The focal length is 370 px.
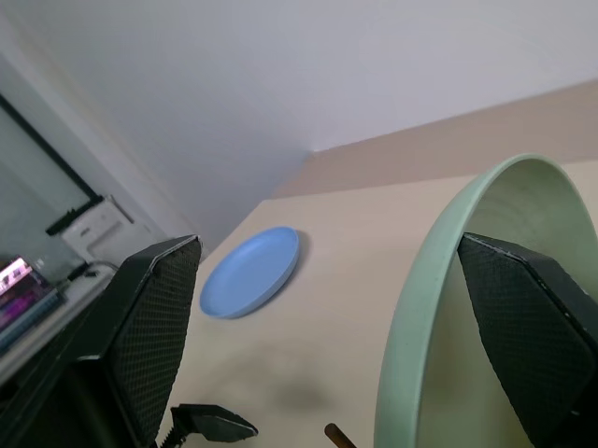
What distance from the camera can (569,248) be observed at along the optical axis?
0.509 ft

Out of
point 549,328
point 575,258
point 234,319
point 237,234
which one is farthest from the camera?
point 237,234

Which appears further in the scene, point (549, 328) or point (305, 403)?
point (305, 403)

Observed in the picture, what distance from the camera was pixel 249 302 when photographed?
1.671 ft

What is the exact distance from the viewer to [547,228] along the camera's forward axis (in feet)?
0.501

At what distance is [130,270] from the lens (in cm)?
7.1

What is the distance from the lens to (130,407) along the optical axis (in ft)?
0.201

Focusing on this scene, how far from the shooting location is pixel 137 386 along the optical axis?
6.4 centimetres

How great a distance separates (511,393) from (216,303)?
55.1cm

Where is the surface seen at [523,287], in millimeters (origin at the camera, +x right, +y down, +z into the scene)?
(46, 13, 73)

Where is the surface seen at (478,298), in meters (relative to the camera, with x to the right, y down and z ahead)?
(0.045, 0.018, 0.088)

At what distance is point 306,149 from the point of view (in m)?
0.914

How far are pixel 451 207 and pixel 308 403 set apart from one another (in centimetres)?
29.9

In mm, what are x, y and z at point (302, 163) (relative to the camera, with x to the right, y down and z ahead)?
(21, -153, 942)

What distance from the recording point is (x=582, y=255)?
155mm

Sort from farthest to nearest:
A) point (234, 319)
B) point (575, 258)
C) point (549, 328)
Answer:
1. point (234, 319)
2. point (575, 258)
3. point (549, 328)

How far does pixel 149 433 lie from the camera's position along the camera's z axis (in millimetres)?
68

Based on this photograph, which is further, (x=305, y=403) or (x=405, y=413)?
(x=305, y=403)

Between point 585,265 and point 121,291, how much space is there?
179 mm

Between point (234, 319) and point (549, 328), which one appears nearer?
point (549, 328)

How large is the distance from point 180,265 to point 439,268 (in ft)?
0.211

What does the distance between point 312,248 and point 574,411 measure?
0.514 metres

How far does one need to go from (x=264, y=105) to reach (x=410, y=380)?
34.43 inches
